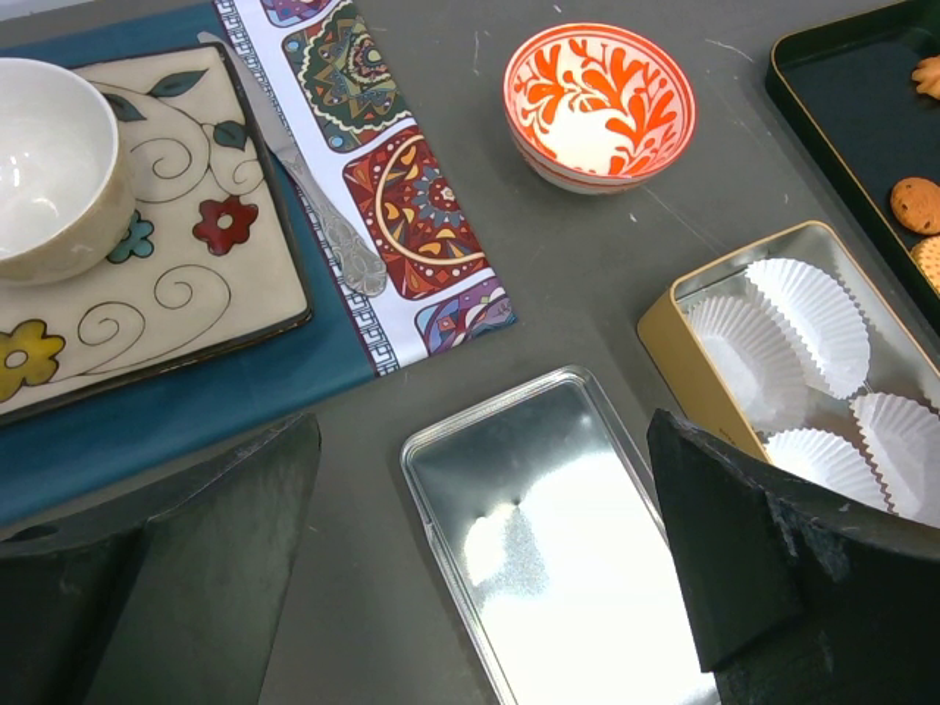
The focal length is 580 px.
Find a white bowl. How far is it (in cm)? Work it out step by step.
Location: (66, 197)
Edges: (67, 71), (67, 276)
Size in pixels = 276 - 71 = 205 px
Actual size ≈ 10.4 cm
Depth = focal length * actual size / size in pixels = 580 * 10.4 / 205 = 29.4 cm
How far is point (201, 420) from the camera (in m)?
0.301
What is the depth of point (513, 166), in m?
0.380
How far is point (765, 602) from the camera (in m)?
0.087
